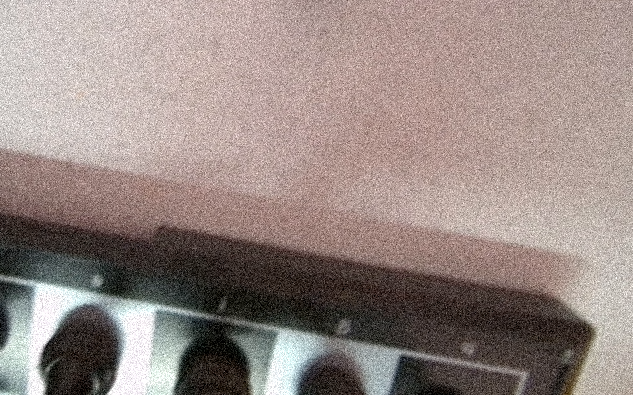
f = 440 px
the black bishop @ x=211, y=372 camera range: 11 centimeters
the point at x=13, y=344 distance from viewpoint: 10 centimeters
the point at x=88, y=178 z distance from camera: 11 centimeters
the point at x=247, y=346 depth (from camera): 11 centimeters
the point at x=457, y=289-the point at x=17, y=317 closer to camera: the point at x=17, y=317
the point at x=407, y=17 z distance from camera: 12 centimeters
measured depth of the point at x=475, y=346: 13 centimeters
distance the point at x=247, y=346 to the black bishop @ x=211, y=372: 1 centimeter
